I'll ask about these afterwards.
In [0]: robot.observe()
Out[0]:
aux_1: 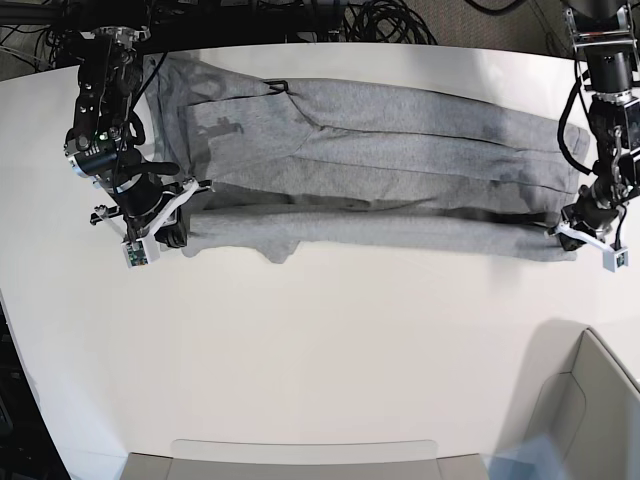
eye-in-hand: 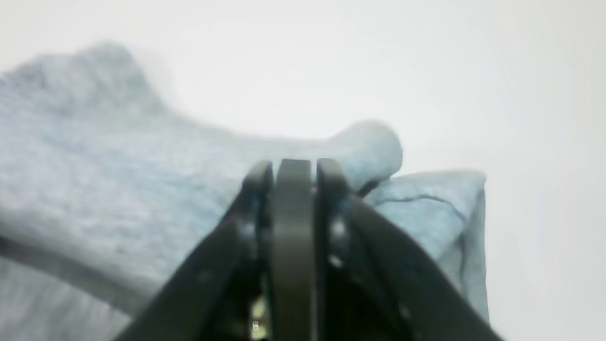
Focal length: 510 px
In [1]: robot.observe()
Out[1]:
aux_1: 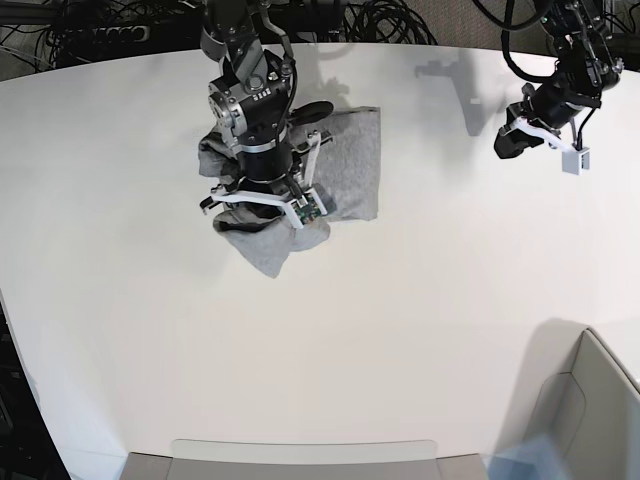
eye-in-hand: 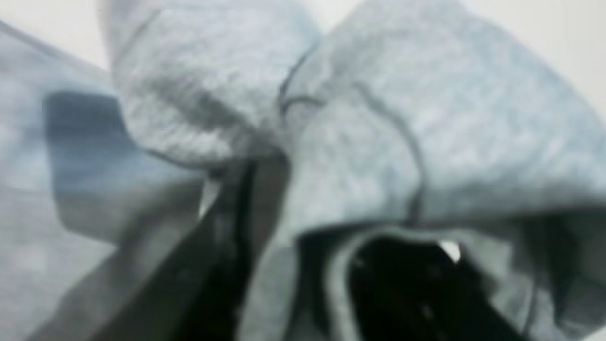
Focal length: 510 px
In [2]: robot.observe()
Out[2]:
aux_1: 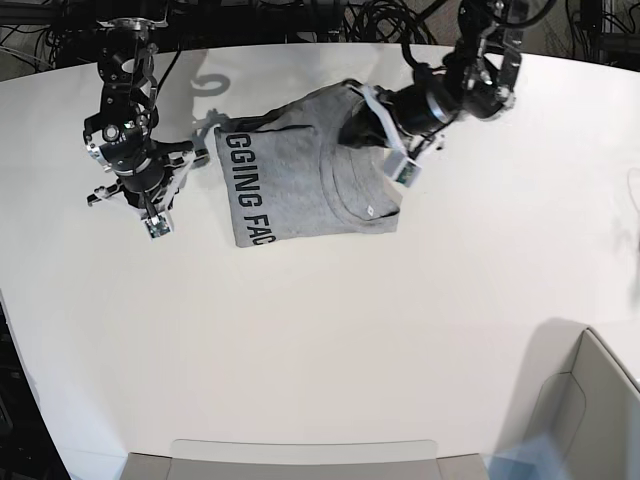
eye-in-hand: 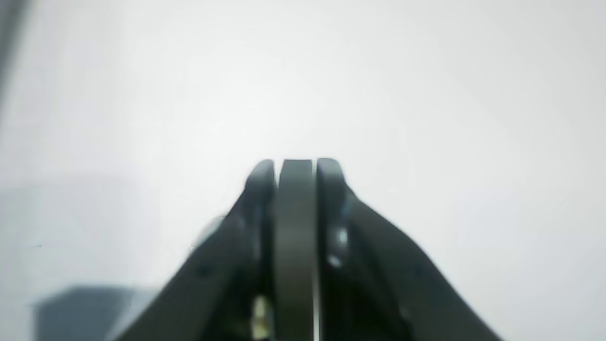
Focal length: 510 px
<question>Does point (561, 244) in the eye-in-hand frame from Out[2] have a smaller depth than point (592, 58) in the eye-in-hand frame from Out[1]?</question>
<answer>yes</answer>
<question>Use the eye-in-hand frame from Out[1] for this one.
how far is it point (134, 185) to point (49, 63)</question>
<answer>approx. 5.8 cm</answer>
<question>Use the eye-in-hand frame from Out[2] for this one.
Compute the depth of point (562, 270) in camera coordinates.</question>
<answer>approx. 19.2 cm</answer>
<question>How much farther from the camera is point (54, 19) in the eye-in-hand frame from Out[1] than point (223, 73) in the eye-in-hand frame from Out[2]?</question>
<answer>3.9 cm</answer>
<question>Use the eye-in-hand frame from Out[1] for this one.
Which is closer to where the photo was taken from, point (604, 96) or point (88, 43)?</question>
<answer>point (88, 43)</answer>
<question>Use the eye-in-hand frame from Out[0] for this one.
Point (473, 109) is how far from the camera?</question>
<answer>approx. 23.8 cm</answer>
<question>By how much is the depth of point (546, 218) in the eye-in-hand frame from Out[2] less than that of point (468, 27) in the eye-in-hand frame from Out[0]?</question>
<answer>5.9 cm</answer>
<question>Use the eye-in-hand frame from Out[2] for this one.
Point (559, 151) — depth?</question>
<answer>approx. 19.4 cm</answer>
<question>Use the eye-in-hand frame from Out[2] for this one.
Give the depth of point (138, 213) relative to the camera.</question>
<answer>approx. 15.9 cm</answer>
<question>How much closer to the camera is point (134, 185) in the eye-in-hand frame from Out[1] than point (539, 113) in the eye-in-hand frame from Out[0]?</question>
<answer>5.4 cm</answer>
